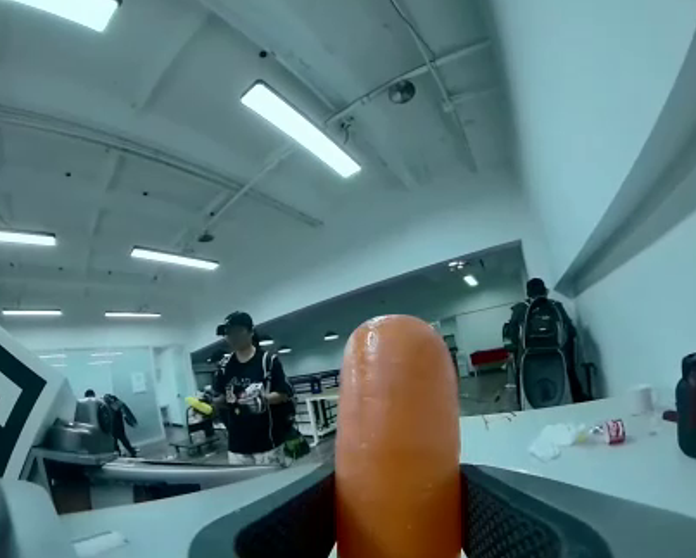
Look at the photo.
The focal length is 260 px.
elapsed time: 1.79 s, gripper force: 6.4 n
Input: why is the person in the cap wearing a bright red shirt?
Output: the shirt is black, not red
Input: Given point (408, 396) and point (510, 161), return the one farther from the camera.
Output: point (510, 161)
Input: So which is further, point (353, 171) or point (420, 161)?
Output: point (420, 161)
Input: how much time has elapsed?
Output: 1.79 s have elapsed.
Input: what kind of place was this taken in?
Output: a big indoor workspace
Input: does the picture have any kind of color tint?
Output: yeah, the whole image has a cool blue-green tint.
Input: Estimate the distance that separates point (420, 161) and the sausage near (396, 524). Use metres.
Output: 3.24
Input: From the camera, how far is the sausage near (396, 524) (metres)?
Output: 0.06
